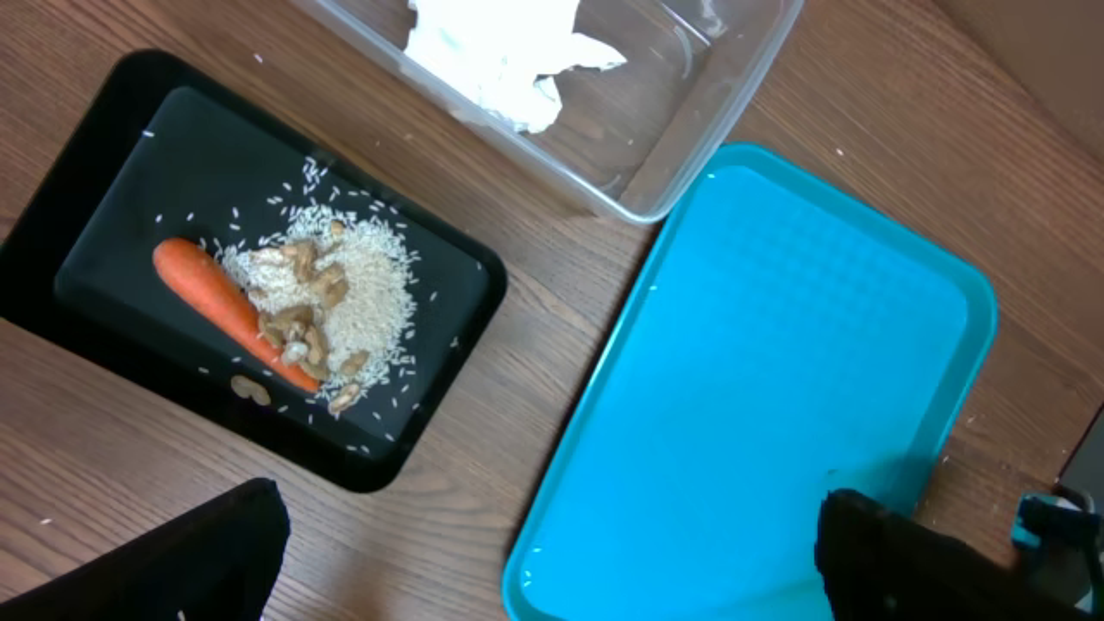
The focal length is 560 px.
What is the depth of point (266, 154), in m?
0.378
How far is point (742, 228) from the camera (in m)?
0.442
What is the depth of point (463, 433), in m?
0.419
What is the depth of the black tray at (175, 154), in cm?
38.2
